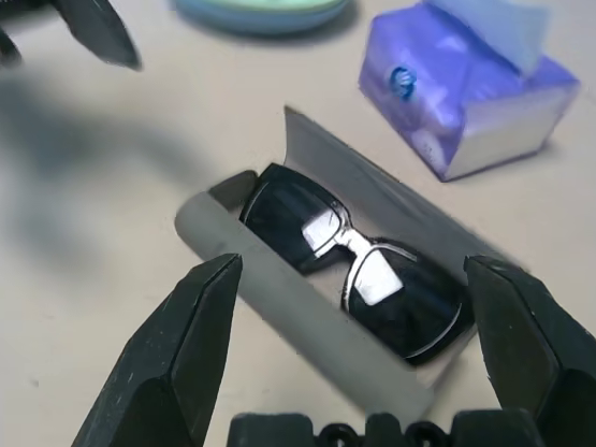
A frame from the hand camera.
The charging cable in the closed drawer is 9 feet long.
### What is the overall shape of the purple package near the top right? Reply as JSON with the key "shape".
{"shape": "rectangular block"}

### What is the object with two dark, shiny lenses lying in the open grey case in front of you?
A pair of black sunglasses

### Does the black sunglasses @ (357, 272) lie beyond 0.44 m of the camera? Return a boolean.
False

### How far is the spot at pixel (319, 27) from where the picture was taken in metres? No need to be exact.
0.40 m

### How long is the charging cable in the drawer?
9 feet

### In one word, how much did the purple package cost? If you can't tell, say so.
Unknown

